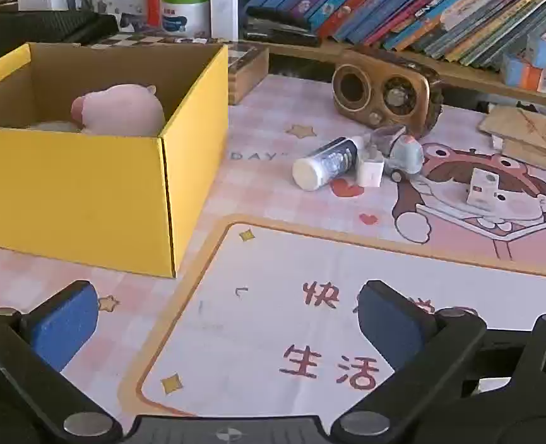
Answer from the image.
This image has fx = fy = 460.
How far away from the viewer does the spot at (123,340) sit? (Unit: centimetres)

roughly 29.3 cm

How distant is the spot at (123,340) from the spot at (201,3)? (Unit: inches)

roughly 25.9 in

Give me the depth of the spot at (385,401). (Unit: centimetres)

roughly 6.5 cm

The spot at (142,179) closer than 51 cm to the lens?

yep

